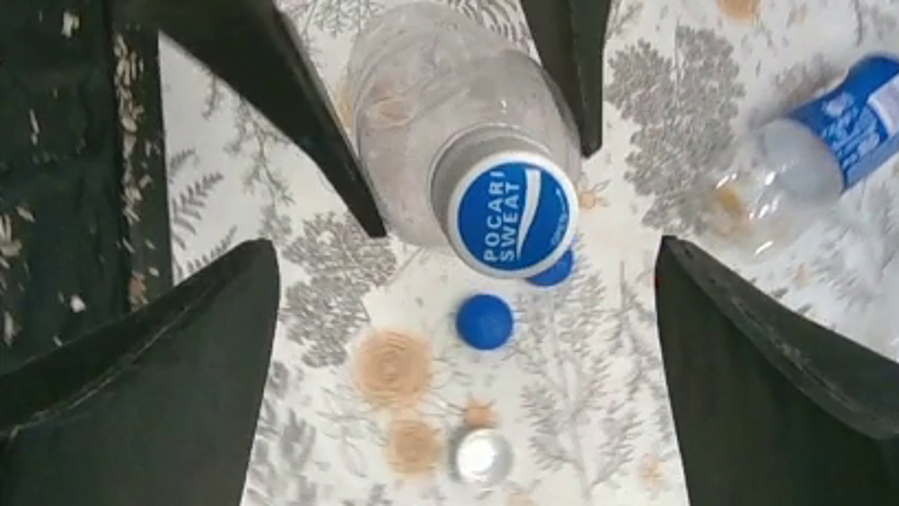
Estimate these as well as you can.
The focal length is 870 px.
Measured across, the blue cap @ (486, 317) comes to 31 millimetres.
The blue cap @ (486, 317) and the bottle @ (814, 152) sit about 202 millimetres from each other.
